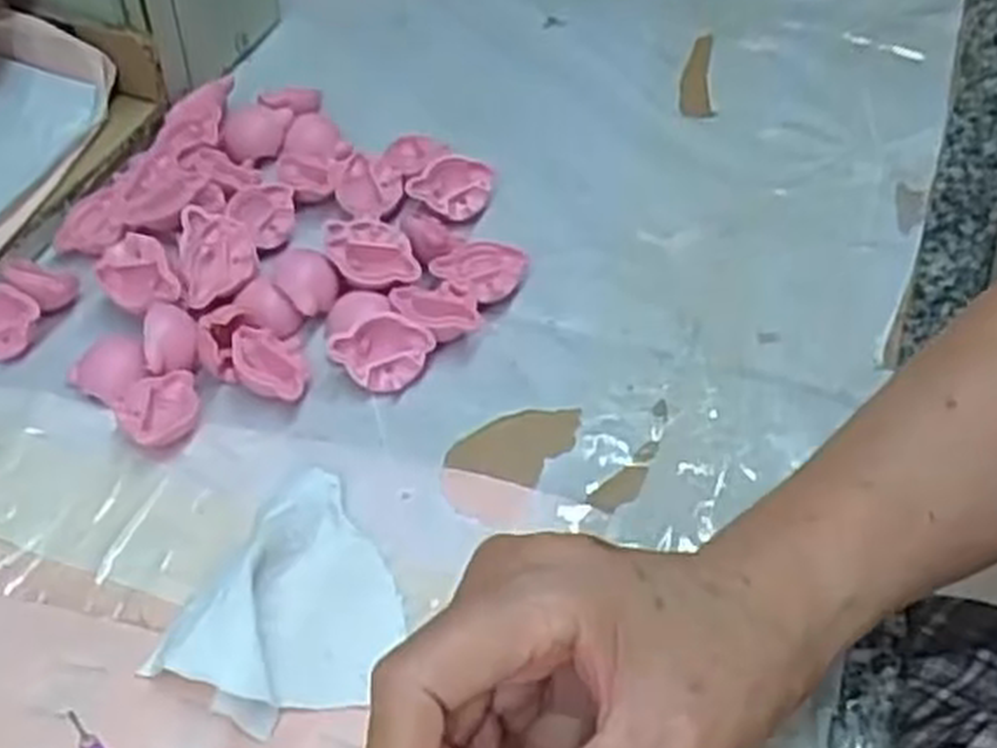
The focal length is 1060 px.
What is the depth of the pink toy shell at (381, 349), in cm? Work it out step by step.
Opposite edges: (332, 308), (418, 378)
Physical span ≈ 4.1 cm
Span in pixels = √((418 − 332)² + (378 − 308)²) = 111 px
Distance from the camera = focal length × physical span ÷ span in pixels = 1060 × 4.1 ÷ 111 = 39.2 cm
